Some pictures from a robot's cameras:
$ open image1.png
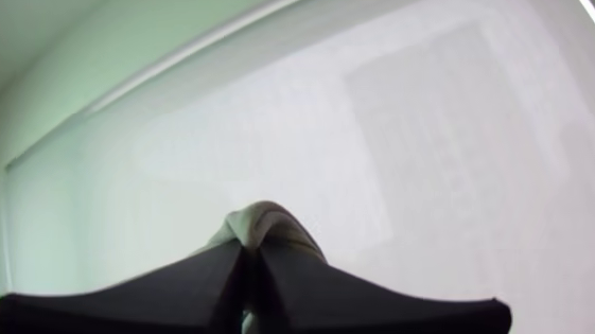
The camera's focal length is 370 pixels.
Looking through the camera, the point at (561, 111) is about 0.53 meters away.
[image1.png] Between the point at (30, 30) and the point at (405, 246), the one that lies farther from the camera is the point at (30, 30).
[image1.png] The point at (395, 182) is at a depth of 0.61 meters.
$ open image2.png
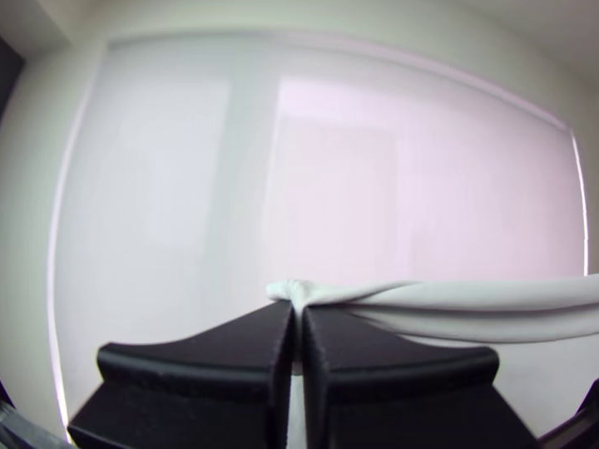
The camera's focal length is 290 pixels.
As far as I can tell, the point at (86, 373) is 0.56 meters from the camera.
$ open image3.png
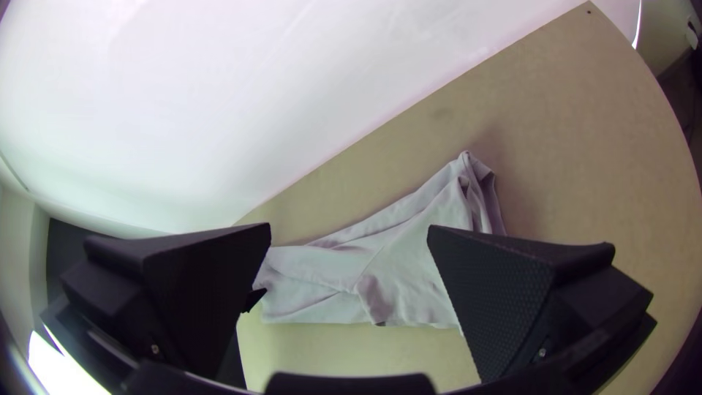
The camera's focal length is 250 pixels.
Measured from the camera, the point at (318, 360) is 0.40 meters away.
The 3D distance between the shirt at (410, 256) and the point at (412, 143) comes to 0.16 meters.
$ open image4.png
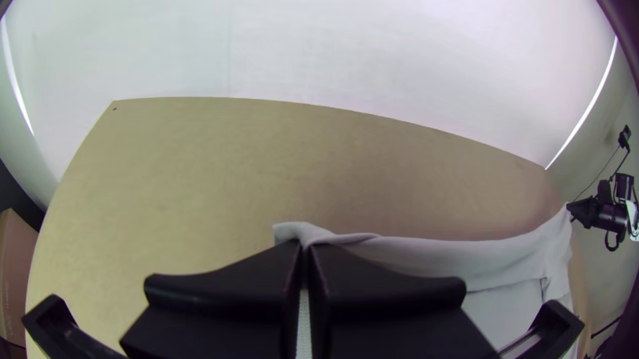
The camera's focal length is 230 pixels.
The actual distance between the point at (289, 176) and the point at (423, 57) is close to 0.28 meters.
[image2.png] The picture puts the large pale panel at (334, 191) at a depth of 0.65 meters.
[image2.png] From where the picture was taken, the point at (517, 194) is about 0.67 meters away.
